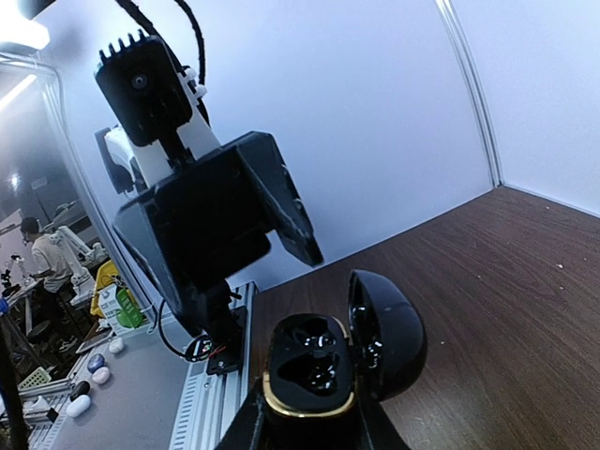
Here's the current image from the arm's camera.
Identify whichever of point (x=292, y=328) and point (x=472, y=405) lies farther from the camera. Point (x=472, y=405), it's more distant.
Camera distance of point (x=281, y=315)? Approximately 60.4 centimeters.
Which lies at a shorter distance from the camera: point (x=316, y=156) or point (x=561, y=290)? Going with point (x=561, y=290).
Along the viewing direction, how far away is point (x=322, y=221)? Around 74.7 centimeters.
Between point (x=472, y=405) and point (x=292, y=328), what's the distance? Looks like 31.1 centimeters.
What distance is point (x=528, y=31) from the camera at? It's roughly 44.1 centimeters from the lens.
